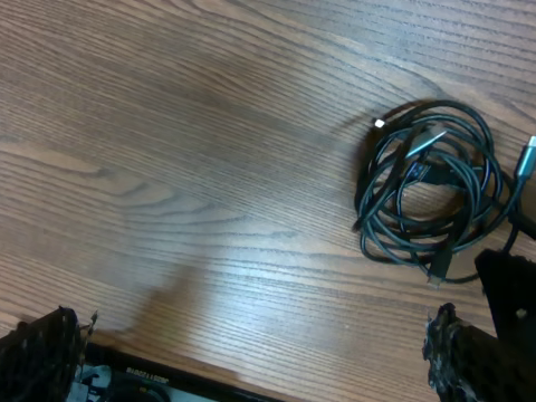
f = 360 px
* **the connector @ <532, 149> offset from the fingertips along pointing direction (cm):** 20.4
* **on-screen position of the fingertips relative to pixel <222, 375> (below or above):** above
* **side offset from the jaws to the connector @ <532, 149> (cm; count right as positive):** 21.7
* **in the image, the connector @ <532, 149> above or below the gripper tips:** above
